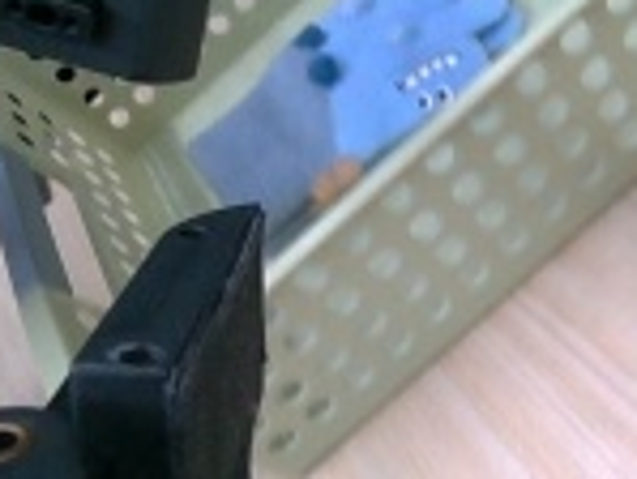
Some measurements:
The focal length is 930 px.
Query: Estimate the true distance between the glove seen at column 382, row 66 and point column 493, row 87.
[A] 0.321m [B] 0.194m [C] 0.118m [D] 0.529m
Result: C
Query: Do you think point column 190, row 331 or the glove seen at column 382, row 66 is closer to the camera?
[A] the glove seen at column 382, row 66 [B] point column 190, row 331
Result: B
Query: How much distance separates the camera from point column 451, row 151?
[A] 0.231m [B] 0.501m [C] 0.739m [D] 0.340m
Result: A
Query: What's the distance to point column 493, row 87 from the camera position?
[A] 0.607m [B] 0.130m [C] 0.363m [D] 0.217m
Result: D
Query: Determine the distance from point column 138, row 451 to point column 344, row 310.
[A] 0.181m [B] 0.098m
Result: A
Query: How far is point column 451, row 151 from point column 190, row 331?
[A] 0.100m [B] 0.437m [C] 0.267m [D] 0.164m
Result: D
